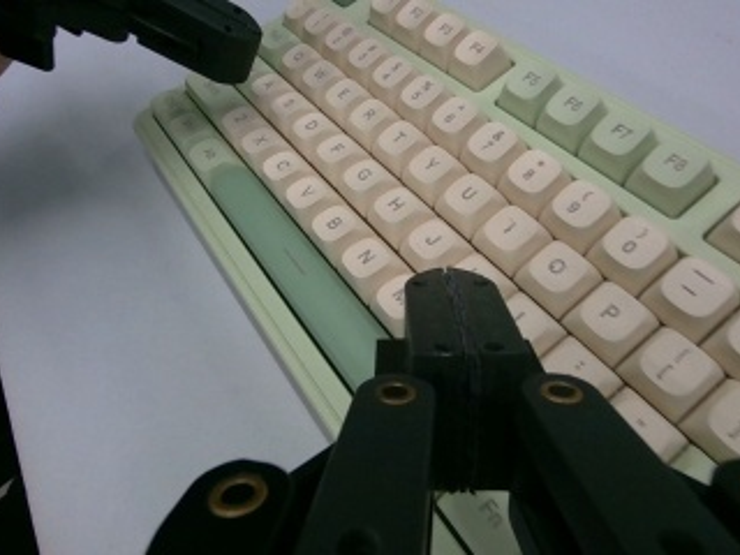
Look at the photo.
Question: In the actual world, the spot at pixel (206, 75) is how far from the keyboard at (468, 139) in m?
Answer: About 0.098 m.

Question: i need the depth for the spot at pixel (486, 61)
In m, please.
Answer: About 0.182 m.

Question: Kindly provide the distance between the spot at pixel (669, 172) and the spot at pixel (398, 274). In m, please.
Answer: About 0.083 m.

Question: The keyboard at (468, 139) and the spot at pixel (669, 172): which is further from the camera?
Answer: The keyboard at (468, 139).

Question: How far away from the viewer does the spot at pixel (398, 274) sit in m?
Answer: About 0.152 m.

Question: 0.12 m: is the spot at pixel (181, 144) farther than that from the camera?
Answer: Yes.

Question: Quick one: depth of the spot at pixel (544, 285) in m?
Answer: About 0.136 m.

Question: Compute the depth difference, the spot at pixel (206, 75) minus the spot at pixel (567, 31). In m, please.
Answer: About -0.049 m.

